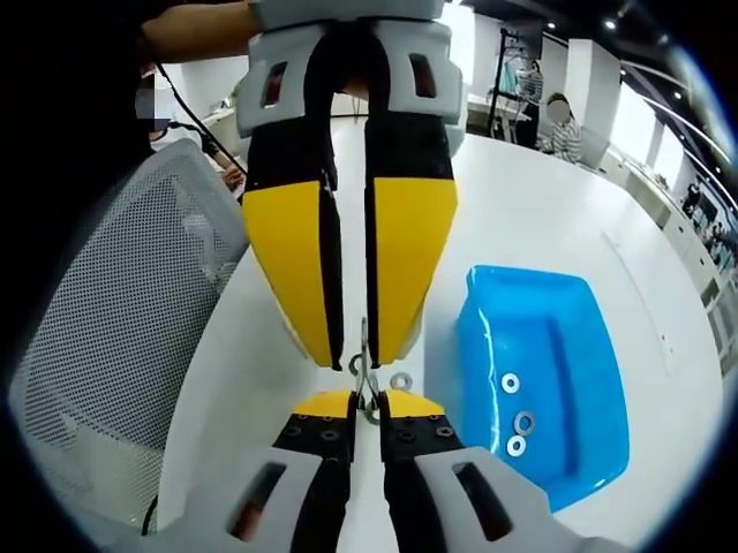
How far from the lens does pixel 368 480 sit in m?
0.116

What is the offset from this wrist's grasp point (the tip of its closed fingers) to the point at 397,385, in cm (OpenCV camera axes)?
(1.5, 1.1, 3.5)

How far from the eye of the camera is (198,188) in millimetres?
213

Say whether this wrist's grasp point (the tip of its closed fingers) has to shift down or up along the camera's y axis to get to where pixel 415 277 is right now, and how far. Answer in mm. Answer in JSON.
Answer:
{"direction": "up", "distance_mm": 63}

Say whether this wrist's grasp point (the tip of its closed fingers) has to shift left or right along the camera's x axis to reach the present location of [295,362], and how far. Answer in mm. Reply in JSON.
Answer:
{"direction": "left", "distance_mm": 61}

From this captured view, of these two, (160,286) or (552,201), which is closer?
(160,286)

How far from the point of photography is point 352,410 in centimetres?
9.1

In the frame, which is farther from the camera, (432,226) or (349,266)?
(349,266)

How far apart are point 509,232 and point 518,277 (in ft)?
0.485

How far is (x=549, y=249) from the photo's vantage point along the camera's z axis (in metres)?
0.257

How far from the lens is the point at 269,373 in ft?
0.540

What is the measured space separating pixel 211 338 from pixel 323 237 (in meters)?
0.193

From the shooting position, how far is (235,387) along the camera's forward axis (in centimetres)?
15.5

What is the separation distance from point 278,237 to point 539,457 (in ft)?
0.678

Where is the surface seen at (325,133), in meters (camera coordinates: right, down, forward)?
(-0.012, -0.040, 0.056)

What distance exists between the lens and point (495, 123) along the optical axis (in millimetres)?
1653

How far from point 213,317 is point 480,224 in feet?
1.057

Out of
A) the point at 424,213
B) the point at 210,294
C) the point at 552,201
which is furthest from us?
the point at 552,201

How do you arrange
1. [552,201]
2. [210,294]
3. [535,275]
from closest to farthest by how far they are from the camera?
[535,275] → [210,294] → [552,201]

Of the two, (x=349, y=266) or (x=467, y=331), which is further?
(x=349, y=266)

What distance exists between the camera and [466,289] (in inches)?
8.50

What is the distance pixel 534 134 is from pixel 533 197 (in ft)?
7.293

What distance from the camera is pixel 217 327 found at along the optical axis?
0.189 m

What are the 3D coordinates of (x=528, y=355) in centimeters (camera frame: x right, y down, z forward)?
(13.2, 6.1, 16.6)

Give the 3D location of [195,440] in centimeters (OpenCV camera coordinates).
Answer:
(-13.4, 12.2, 12.0)

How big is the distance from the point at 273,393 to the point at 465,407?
5.37 inches

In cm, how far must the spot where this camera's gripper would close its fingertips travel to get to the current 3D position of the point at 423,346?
6.7
